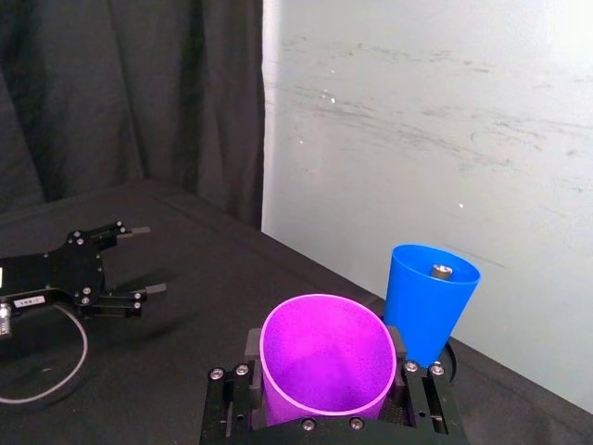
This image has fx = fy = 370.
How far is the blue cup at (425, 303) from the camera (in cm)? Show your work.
Actual span ≈ 5.3 cm
Endpoints: (388, 284), (457, 320)
Span in pixels = √((457 - 388)² + (320 - 284)²) = 78 px
Distance from the camera = focal length · actual span / span in pixels = 370 · 5.3 / 78 = 25.1 cm
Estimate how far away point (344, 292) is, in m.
0.512
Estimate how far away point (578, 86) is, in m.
0.509
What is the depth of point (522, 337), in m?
0.684
